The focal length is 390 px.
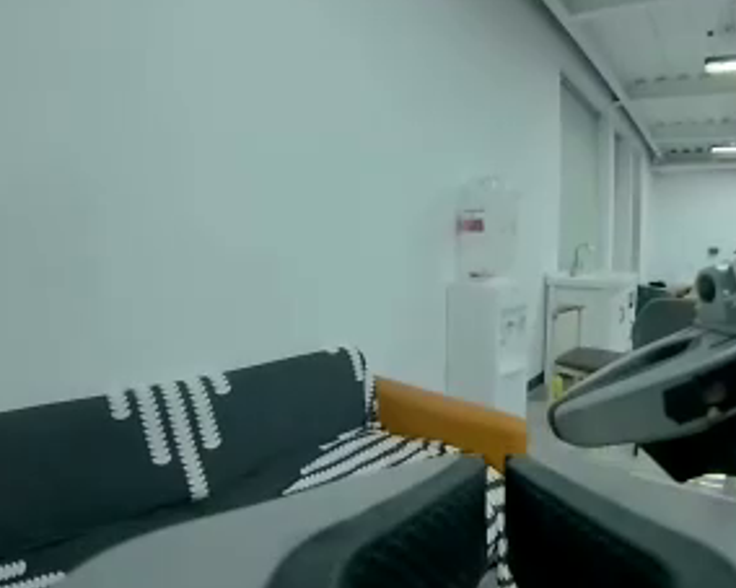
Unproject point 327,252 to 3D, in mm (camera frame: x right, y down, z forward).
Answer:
(-139, -140, 1363)

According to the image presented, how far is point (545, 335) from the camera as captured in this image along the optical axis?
8.427 ft

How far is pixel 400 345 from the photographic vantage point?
1633 mm

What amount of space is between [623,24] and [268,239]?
10.561 ft

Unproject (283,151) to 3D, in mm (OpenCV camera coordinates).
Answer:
(-277, -439, 1214)

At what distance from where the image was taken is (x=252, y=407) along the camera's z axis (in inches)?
44.58

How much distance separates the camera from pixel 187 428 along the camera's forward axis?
1011 mm

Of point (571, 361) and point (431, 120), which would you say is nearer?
point (431, 120)

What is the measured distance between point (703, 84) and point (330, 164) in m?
4.08

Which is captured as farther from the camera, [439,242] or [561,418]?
[439,242]

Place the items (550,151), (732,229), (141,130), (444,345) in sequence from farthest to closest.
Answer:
(732,229)
(550,151)
(444,345)
(141,130)

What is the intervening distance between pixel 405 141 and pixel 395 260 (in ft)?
1.62

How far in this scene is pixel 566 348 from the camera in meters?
2.02

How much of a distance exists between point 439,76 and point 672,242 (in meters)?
4.56

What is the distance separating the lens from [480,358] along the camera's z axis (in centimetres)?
168.2

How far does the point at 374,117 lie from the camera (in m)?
1.42

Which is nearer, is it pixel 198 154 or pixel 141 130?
pixel 141 130

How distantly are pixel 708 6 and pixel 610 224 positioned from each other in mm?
2352

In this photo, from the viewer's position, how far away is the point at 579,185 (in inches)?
131.61

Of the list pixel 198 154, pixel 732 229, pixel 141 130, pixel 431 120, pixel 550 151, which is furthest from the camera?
pixel 732 229

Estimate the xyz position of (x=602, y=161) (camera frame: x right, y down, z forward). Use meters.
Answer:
(2.506, -1.459, 3.571)

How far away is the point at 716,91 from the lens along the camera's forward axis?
2569 mm

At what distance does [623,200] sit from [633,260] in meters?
0.79
